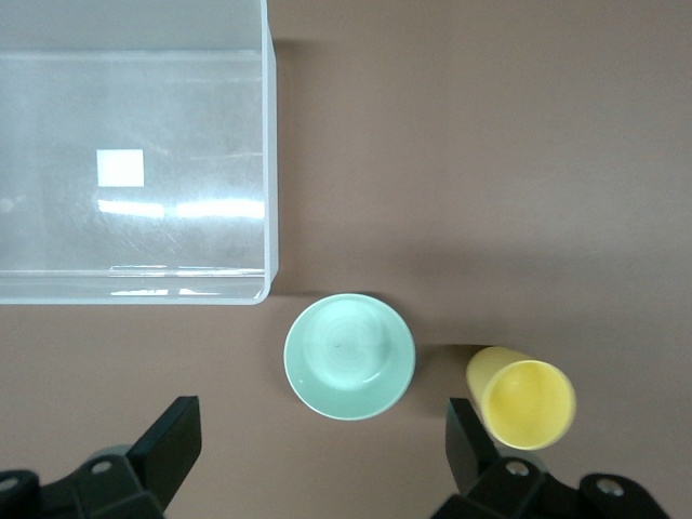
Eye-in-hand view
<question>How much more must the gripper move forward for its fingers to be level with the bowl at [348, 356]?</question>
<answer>259 millimetres</answer>
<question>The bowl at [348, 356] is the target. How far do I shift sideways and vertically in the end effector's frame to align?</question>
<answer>9 millimetres to the right, 54 millimetres down</answer>
